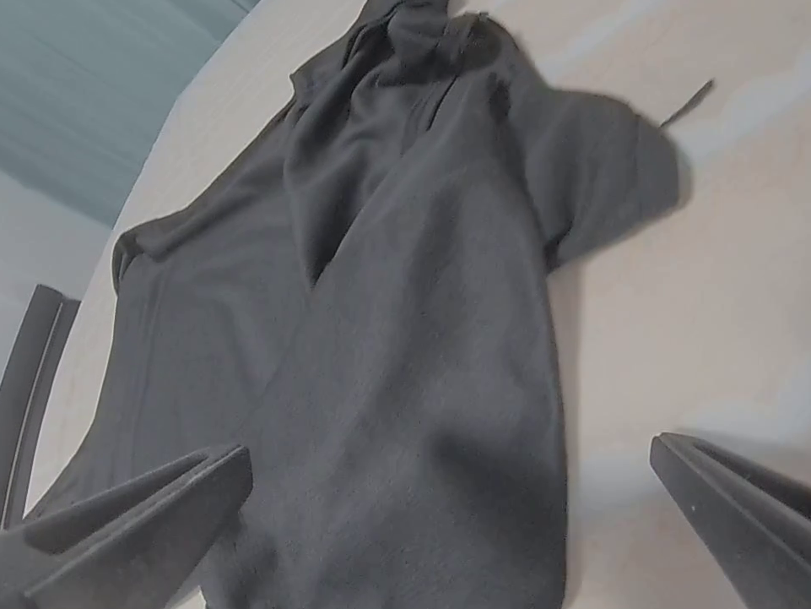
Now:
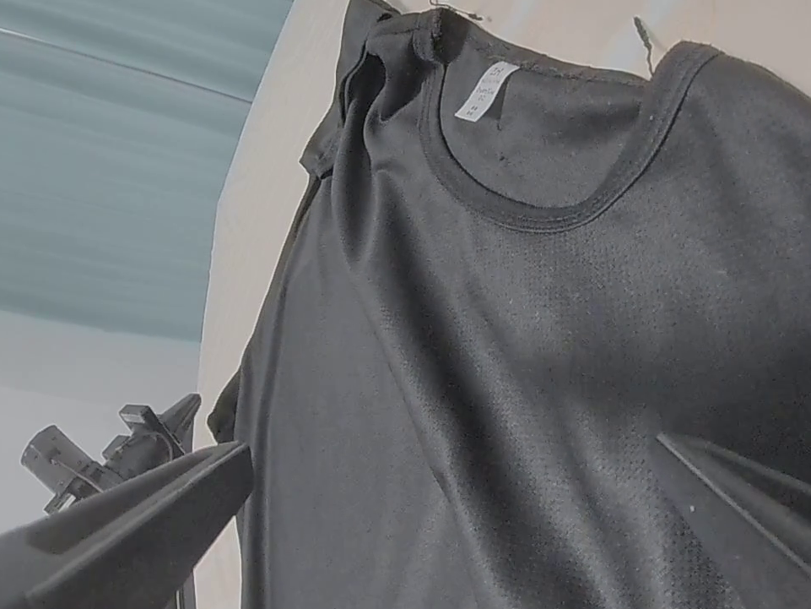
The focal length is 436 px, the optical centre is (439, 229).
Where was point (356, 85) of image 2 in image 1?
[369, 39]
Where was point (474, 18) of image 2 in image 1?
[517, 36]
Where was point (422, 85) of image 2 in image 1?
[433, 80]
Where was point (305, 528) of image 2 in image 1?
hidden
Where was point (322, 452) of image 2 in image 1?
[197, 419]
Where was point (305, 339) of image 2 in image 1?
[216, 289]
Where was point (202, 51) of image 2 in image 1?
out of view
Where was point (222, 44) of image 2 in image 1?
out of view
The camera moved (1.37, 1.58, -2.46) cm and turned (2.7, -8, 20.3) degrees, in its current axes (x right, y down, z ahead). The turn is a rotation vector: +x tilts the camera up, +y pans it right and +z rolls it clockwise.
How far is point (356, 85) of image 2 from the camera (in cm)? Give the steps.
Match in image 1: (369, 39)
Lens distortion: too large to triangulate
Depth ≈ 29.5 cm
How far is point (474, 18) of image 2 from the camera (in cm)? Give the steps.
Match in image 1: (517, 36)
Lens distortion: too large to triangulate
Depth ≈ 22.0 cm
